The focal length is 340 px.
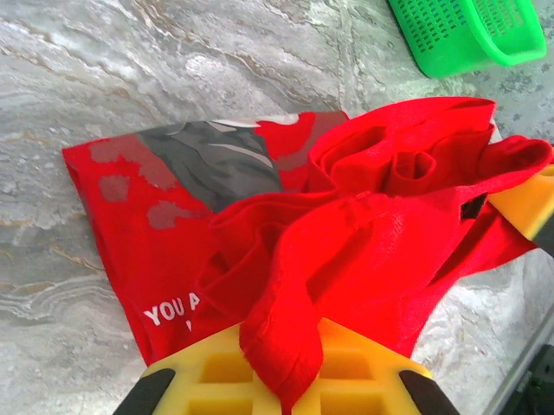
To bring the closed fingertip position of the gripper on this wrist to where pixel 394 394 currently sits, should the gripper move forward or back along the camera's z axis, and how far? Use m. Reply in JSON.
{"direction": "back", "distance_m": 0.036}

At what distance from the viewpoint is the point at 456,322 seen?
0.37 meters

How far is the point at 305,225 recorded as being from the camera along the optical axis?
0.08m

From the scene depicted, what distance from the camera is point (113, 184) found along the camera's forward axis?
7.89 inches

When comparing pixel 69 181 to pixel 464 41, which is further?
pixel 464 41

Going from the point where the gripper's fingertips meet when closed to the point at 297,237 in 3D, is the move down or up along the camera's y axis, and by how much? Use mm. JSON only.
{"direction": "up", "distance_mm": 28}

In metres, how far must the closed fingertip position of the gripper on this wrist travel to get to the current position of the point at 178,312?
0.12

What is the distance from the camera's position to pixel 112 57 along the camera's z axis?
0.23 m

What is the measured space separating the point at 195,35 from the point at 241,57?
0.138 feet

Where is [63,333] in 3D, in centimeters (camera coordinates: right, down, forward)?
(-11.4, 6.6, 17.6)

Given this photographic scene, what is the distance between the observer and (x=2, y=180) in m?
0.18

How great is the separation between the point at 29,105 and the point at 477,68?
1.665ft

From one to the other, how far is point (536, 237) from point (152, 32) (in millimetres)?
284

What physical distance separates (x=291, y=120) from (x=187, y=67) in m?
0.09

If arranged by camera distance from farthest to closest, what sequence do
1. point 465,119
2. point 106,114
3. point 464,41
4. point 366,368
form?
point 464,41 → point 106,114 → point 465,119 → point 366,368

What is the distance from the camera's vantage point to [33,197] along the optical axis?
184 mm

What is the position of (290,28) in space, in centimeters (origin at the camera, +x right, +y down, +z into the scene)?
(0.9, -18.2, 34.4)

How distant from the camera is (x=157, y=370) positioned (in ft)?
0.21

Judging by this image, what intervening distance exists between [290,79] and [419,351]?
0.29m

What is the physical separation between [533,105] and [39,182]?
72.6cm

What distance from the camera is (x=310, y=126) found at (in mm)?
295

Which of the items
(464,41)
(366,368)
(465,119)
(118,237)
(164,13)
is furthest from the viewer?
(464,41)

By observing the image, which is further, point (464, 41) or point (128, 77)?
point (464, 41)

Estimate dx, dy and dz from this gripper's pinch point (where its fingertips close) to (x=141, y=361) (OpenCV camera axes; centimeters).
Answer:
(-8.1, 5.3, 10.0)

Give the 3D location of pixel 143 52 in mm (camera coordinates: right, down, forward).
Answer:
(-100, -113, 244)

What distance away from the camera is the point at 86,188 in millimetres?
193

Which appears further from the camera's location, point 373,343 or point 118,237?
point 118,237
